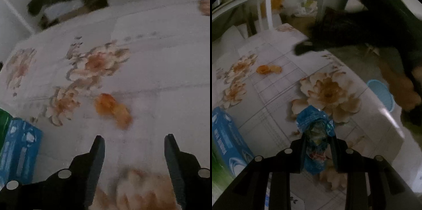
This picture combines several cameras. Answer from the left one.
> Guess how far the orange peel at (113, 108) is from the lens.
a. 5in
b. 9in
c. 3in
b.
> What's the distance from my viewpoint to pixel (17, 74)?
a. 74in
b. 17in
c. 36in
b.
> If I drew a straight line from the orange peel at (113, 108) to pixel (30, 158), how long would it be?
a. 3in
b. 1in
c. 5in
c.
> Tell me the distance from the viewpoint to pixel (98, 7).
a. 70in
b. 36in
b.
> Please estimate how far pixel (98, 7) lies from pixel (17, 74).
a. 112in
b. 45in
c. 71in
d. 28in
d.
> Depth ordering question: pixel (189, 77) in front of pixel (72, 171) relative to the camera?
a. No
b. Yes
a.
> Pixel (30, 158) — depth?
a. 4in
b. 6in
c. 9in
c.
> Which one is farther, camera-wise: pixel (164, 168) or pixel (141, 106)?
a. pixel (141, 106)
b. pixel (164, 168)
a.
